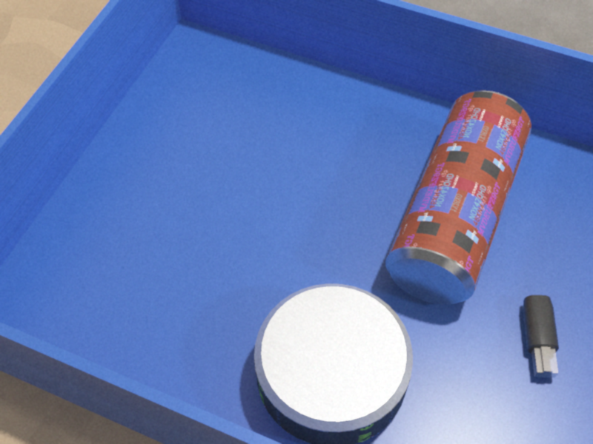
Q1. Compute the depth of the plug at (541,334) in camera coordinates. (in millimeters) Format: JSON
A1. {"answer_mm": 445}

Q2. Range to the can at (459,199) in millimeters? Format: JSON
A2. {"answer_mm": 448}

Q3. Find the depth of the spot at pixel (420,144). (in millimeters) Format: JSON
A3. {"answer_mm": 537}

